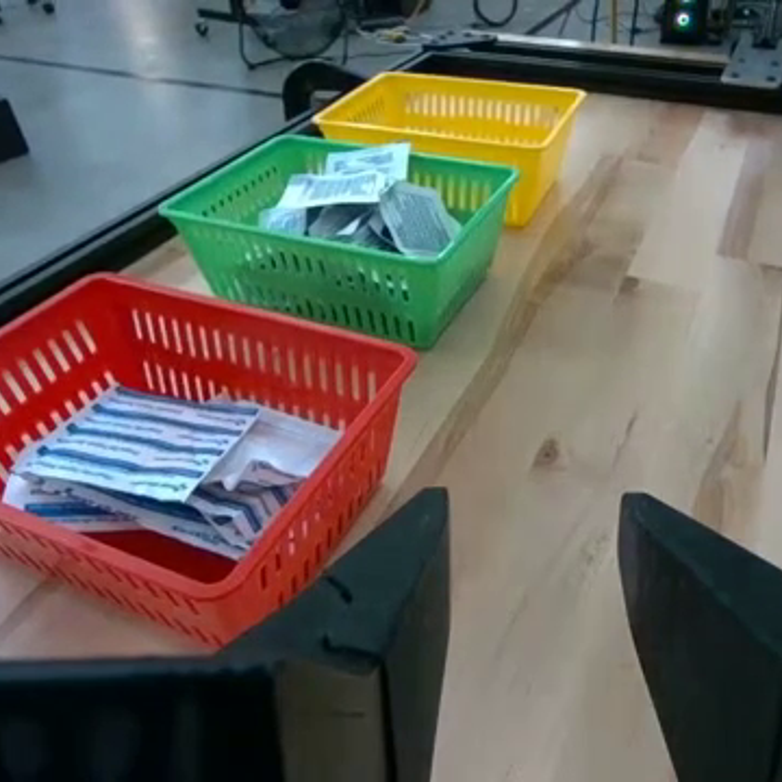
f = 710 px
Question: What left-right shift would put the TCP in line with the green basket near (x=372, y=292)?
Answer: Left by 59 millimeters.

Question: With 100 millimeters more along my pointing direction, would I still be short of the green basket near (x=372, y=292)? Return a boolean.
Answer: True

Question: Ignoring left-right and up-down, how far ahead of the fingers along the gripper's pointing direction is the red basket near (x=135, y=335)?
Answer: 190 millimeters.

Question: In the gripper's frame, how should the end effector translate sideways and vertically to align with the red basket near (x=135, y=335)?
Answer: Left by 155 millimeters, down by 21 millimeters.

